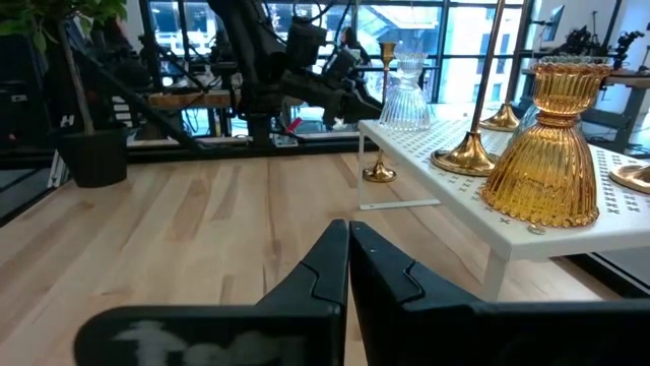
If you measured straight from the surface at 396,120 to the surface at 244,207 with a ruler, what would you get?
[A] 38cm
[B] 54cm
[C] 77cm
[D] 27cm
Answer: D
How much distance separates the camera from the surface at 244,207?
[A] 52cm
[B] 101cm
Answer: A
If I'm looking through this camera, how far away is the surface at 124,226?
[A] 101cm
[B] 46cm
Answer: B
